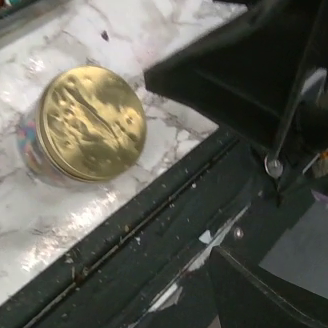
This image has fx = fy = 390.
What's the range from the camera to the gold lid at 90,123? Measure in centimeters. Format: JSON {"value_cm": 27.8}
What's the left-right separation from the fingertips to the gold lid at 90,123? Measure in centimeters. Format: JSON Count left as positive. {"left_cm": 0.8}
